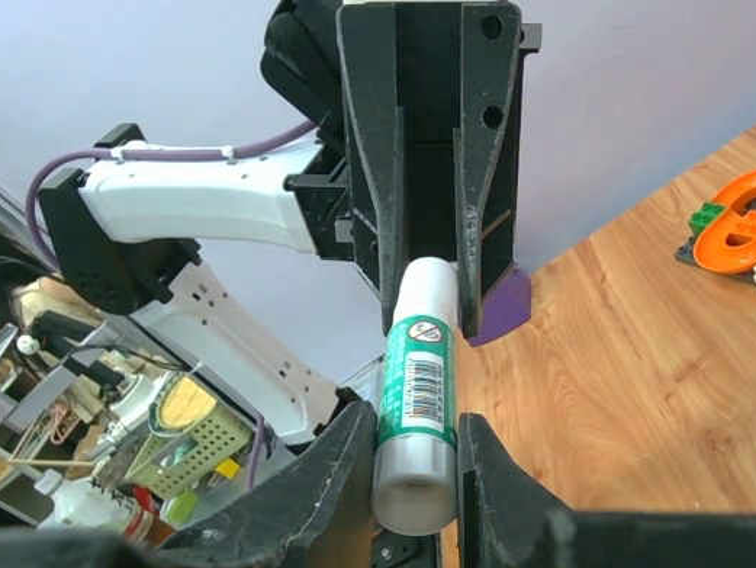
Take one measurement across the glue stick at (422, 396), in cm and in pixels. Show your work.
Actual span ≈ 1.7 cm
Opposite edges: (382, 396), (453, 396)
Span in the image = 453 − 382 = 71 px
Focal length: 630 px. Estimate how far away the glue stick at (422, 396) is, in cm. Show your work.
Depth = focal length × actual span / span in the image = 630 × 1.7 / 71 = 15.1 cm
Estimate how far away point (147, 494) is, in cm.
103.2
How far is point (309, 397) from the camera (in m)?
0.60
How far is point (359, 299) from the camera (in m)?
0.92
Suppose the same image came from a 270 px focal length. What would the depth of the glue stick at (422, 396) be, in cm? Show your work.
Depth = focal length × actual span / span in the image = 270 × 1.7 / 71 = 6.5 cm
